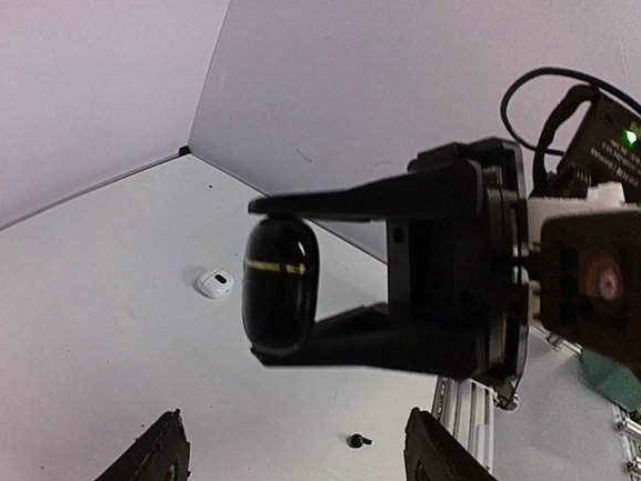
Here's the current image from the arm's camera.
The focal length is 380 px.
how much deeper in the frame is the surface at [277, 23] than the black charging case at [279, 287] 61.2 cm
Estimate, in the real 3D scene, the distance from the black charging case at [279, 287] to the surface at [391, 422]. 45.4 cm
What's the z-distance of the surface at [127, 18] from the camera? 49.8 cm
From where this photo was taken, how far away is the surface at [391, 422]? 47.8 cm
